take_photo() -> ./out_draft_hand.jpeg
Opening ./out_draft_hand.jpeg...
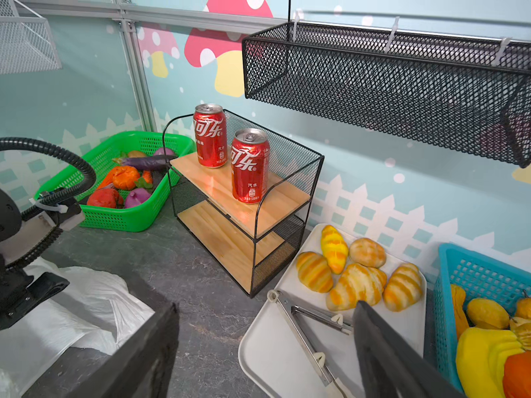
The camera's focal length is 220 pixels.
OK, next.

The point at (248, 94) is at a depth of 14 inches.
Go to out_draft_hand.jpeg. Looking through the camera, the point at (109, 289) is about 15 inches away.
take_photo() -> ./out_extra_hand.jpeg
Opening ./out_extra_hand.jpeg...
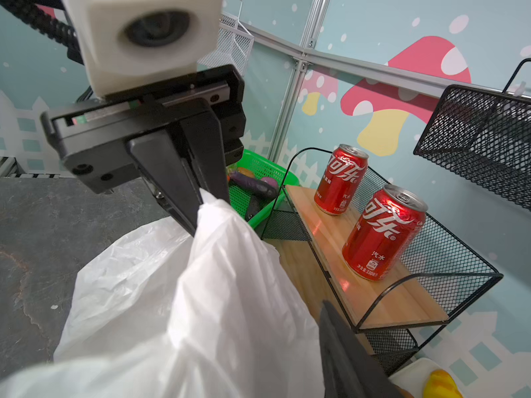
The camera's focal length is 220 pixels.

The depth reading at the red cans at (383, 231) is 11 inches.
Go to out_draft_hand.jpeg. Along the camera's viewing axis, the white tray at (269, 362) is 15 inches out.
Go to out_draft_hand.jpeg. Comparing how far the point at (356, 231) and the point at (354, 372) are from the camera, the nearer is the point at (354, 372).
